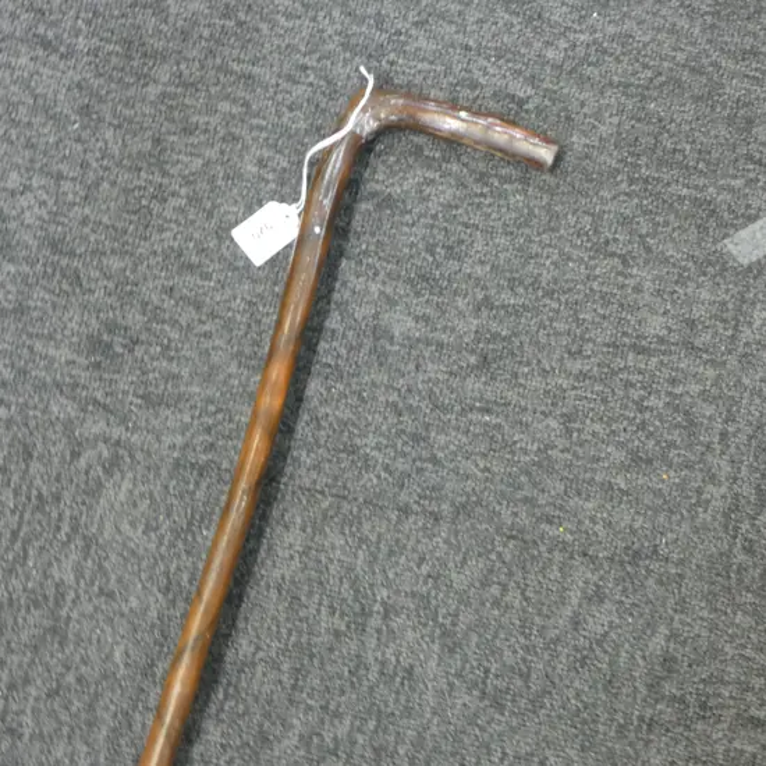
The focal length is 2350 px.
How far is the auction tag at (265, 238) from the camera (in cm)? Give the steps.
Opposite edges: (240, 249), (296, 204)
Physical span ≈ 4.5 cm
Span in pixels = sqrt((296 - 240)^2 + (249 - 204)^2) = 72 px
Depth = focal length * physical span / span in pixels = 2350 * 4.5 / 72 = 146.9 cm
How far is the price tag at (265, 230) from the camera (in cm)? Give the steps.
Opposite edges: (240, 249), (296, 205)
Physical span ≈ 4.5 cm
Span in pixels = sqrt((296 - 240)^2 + (249 - 205)^2) = 71 px
Depth = focal length * physical span / span in pixels = 2350 * 4.5 / 71 = 148.9 cm
